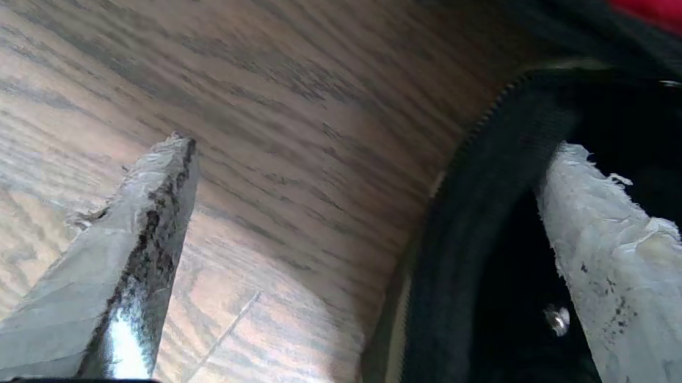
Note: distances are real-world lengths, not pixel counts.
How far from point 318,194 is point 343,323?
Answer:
8.4 cm
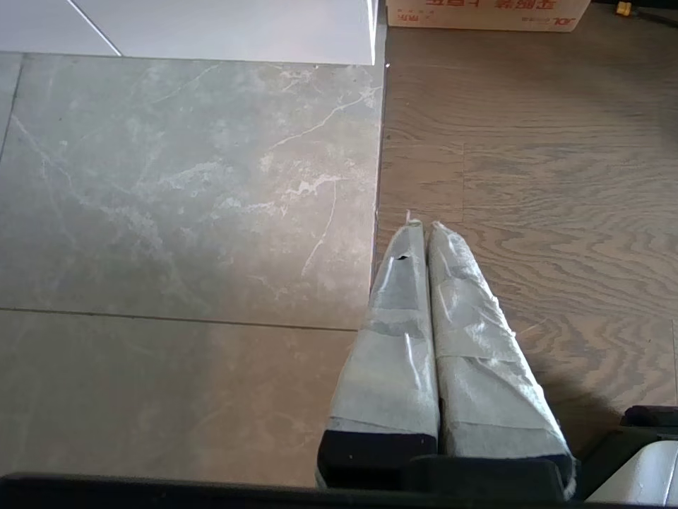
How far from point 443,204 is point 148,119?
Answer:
50.2 cm
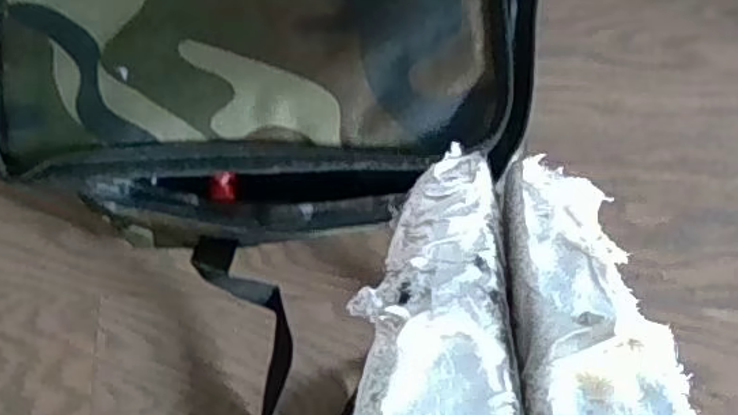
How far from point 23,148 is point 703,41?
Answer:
49.4 cm
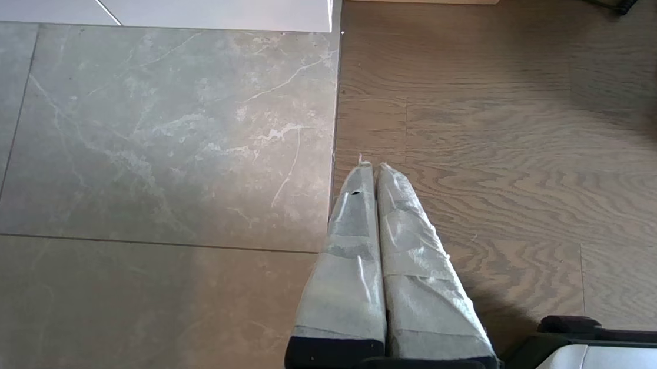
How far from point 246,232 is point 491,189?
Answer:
44.8 cm
